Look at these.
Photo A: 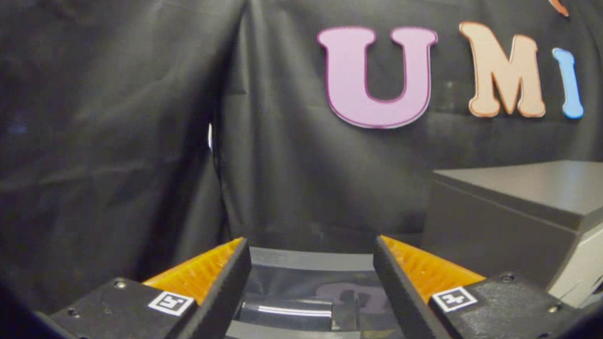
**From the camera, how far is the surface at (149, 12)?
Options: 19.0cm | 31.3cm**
31.3cm

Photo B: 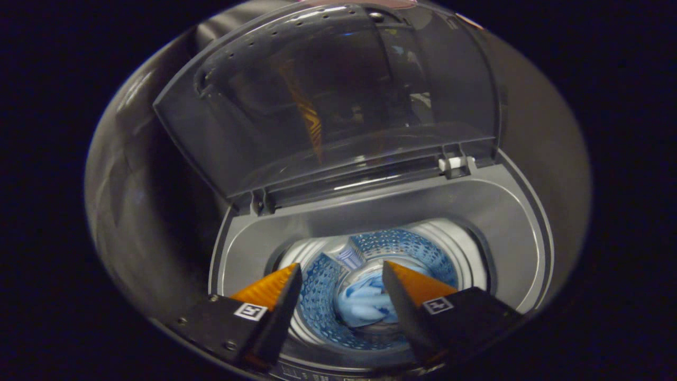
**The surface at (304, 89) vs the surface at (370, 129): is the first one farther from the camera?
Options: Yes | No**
No

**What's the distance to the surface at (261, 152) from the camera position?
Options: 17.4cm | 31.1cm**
17.4cm

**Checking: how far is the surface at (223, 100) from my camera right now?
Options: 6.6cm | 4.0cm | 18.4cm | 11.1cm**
11.1cm

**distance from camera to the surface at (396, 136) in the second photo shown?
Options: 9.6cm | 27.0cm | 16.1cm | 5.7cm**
16.1cm

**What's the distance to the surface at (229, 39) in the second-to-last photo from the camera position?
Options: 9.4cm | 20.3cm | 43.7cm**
43.7cm

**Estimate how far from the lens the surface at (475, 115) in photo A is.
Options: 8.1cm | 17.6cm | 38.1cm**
38.1cm

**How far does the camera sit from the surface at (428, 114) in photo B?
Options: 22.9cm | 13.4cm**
13.4cm

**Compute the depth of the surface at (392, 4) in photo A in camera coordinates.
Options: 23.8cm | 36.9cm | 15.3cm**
36.9cm

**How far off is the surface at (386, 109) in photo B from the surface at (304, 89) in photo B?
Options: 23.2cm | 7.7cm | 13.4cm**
7.7cm

